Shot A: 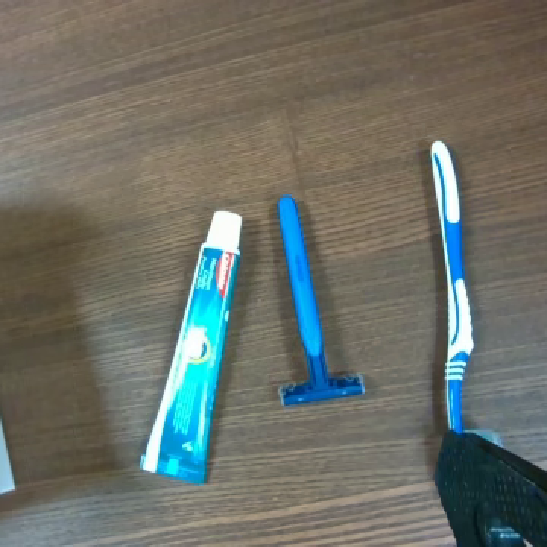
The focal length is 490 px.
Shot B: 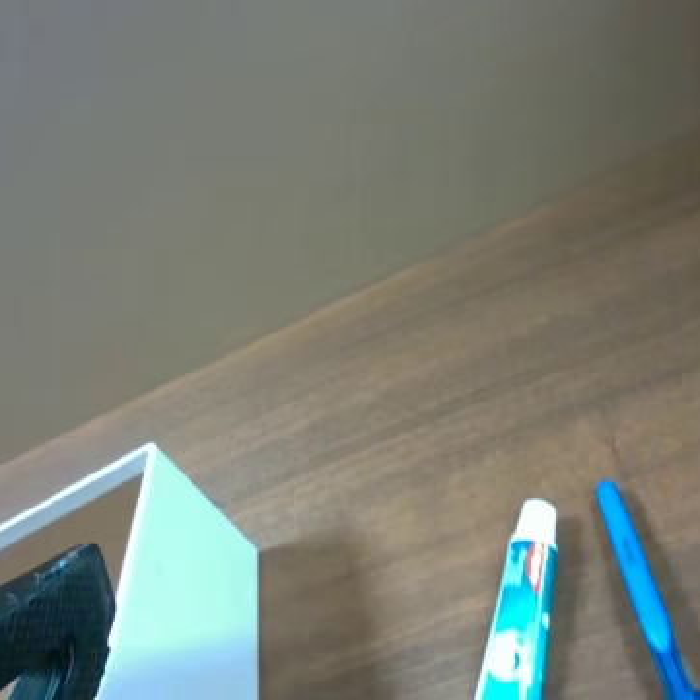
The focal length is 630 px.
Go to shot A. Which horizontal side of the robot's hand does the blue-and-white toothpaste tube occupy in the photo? left
